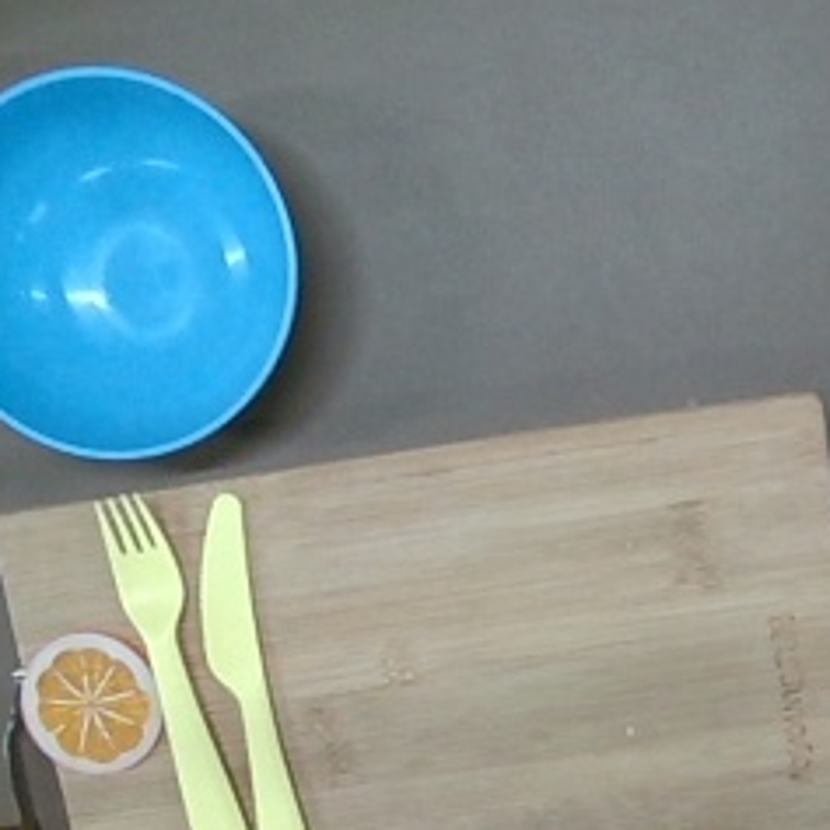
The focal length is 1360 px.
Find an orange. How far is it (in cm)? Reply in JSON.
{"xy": [89, 688], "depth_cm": 54.2}
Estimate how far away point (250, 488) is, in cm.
53.2
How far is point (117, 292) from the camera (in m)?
0.520
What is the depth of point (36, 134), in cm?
48.6
